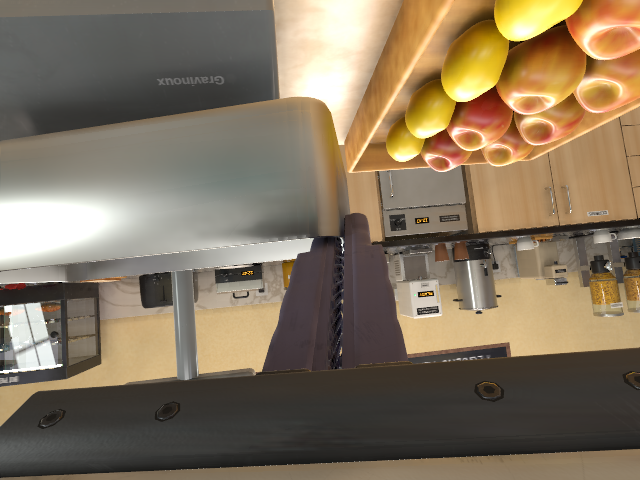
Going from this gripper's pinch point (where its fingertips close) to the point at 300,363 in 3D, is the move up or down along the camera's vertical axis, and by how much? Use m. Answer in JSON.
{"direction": "down", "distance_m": 0.033}

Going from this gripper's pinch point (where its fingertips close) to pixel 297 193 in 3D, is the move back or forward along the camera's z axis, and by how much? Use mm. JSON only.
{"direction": "back", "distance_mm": 41}

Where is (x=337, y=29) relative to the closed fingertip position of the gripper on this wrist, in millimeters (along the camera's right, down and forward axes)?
(2, -174, 120)

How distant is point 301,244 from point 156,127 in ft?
0.554

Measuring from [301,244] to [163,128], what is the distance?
0.551ft

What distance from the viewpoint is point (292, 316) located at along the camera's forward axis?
0.119 m

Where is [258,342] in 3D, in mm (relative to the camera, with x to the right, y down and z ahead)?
(-397, 662, 2528)

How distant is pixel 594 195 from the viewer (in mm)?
2092

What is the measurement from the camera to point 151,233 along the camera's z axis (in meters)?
0.174

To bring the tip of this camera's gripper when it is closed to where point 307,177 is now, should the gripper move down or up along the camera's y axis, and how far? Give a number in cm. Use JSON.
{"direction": "up", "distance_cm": 2.5}

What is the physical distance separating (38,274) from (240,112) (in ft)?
0.808

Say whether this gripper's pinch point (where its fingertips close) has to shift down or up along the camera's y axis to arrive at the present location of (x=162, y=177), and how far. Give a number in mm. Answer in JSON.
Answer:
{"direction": "up", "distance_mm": 26}

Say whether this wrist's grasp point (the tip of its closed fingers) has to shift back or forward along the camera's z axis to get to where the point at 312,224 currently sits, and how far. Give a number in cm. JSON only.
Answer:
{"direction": "back", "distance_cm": 4.2}

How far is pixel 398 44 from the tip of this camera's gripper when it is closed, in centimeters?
19.9

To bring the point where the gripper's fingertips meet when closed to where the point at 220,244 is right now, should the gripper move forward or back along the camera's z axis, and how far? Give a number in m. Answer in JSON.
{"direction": "back", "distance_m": 0.038}

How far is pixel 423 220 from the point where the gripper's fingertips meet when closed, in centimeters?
190.8

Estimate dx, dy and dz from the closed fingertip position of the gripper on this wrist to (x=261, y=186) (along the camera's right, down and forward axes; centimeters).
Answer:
(-3.8, -2.1, -3.9)

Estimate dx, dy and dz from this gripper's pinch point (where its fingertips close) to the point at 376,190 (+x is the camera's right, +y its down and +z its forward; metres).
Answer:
(0.274, -0.249, 1.779)

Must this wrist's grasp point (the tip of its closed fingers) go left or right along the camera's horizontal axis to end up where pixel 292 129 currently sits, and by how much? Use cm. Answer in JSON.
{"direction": "left", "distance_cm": 2.5}

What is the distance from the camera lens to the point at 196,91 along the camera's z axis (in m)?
0.276
